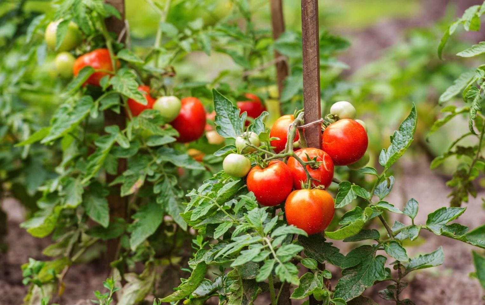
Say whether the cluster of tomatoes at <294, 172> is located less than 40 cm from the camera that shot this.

Nope.

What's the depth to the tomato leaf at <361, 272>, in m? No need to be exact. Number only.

0.85

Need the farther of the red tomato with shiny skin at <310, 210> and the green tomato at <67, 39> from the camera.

green tomato

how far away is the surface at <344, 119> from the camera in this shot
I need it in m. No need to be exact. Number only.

0.89

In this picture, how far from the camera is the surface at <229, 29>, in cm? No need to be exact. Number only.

119

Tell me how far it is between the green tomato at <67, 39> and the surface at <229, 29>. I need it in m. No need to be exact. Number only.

0.29

